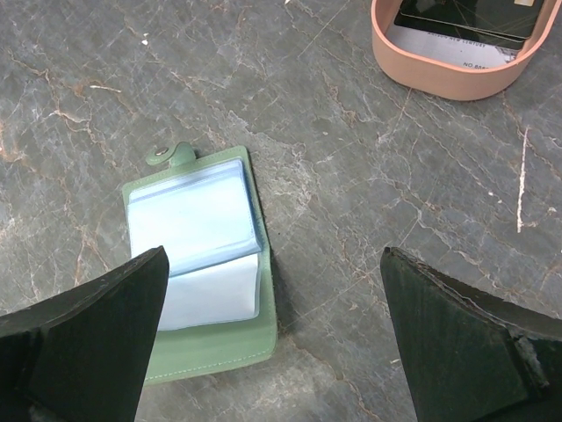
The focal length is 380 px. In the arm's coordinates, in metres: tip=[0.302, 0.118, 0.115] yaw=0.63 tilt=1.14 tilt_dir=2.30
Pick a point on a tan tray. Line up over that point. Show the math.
Tan tray: at (456, 83)
Spot straight below the gripper: (308, 275)
Offset right in the picture ≈ 0.097 m
Offset up in the picture ≈ 0.111 m
Picture right, in the arm's axes = (cos(yaw), sin(yaw)) = (cos(0.63), sin(0.63)) = (0.808, 0.589)
Picture up, in the arm's axes = (-sin(yaw), cos(yaw)) = (-0.589, 0.808)
Move = offset right × picture right + offset up × picture up = 0.097 × (0.808, 0.589) + 0.111 × (-0.589, 0.808) = (0.013, 0.147) m
New position = tip + move = (0.302, 0.118) + (0.013, 0.147) = (0.315, 0.265) m
Length of the move = √(0.013² + 0.147²) = 0.148 m
Lined up already (within 0.02 m)? 0.148 ≥ 0.02, so no
